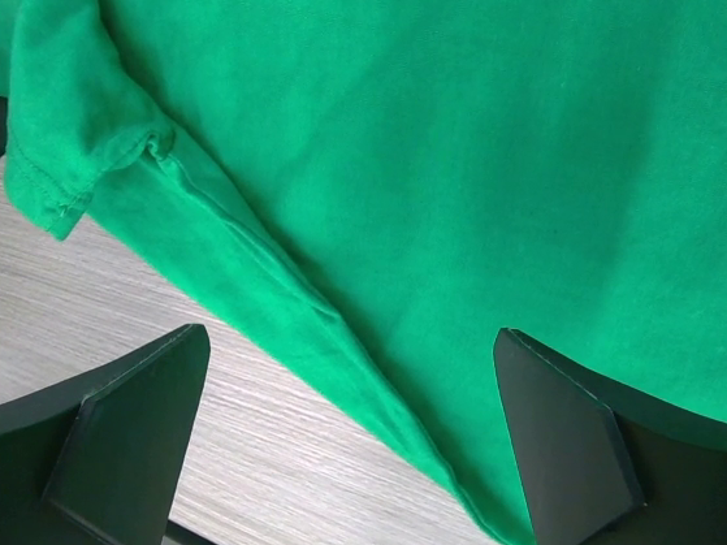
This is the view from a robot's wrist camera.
(1) distance camera point column 614, row 420
Report lengths in millimeters. No need to be exact.
Solution: around 81 mm
(2) distance camera point column 346, row 38
Report lengths in millimeters. No need to be exact.
Solution: around 184 mm
(3) distance camera point column 529, row 488
Report lengths in millimeters. No need to be exact.
Solution: around 119 mm
(4) distance camera point column 392, row 515
Report lengths in millimeters. No need to be exact.
Solution: around 261 mm
